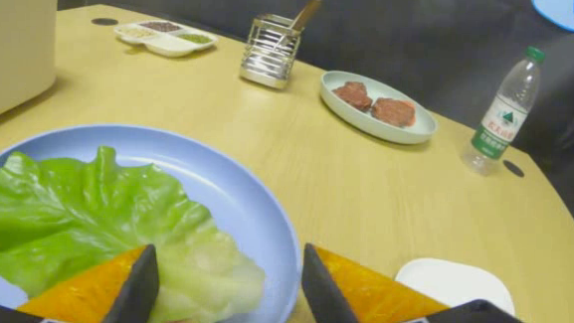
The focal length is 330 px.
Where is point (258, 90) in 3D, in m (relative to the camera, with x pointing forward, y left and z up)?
(0.495, 0.044, 0.125)

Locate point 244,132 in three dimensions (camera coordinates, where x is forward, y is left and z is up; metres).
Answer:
(0.387, 0.051, 0.039)

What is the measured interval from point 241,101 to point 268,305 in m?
0.341

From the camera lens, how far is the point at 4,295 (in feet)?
0.378

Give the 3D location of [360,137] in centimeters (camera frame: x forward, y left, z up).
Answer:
(46.1, -10.7, 3.7)

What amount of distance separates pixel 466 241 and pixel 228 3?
808mm

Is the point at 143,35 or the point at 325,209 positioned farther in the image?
the point at 143,35

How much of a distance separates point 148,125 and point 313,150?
0.198m

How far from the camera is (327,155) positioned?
39.6cm

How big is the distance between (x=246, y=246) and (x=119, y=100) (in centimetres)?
27.9

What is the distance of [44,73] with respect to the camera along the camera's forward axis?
0.892ft

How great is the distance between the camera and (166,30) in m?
0.589

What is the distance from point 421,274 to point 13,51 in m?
0.434

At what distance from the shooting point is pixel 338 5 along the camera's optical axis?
0.722 metres

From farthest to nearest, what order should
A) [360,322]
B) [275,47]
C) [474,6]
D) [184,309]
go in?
1. [474,6]
2. [275,47]
3. [184,309]
4. [360,322]

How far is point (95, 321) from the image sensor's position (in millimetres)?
79

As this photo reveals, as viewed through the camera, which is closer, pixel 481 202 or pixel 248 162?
pixel 248 162

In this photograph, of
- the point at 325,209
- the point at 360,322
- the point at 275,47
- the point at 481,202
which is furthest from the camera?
the point at 275,47

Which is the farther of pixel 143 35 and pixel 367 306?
pixel 143 35

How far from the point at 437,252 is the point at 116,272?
290mm

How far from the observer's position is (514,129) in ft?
1.415

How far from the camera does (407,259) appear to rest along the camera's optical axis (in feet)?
0.915

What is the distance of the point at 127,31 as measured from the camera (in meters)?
0.530
